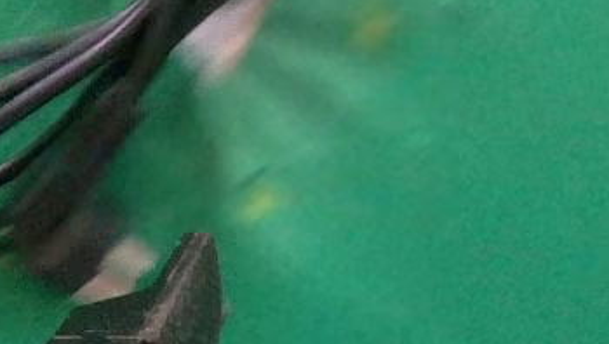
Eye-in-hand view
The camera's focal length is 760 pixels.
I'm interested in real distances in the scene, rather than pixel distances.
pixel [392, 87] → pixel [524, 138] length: 48mm
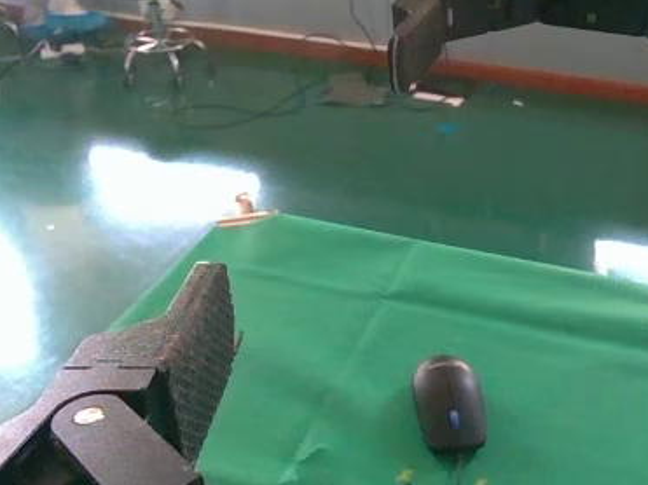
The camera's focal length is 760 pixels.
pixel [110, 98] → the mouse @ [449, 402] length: 3279mm
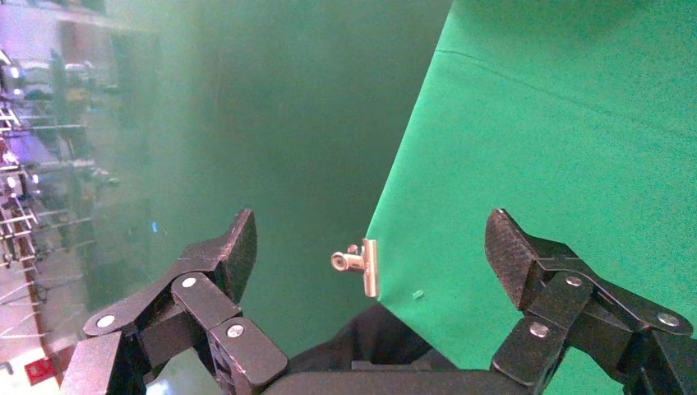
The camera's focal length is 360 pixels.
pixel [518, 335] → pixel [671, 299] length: 270mm
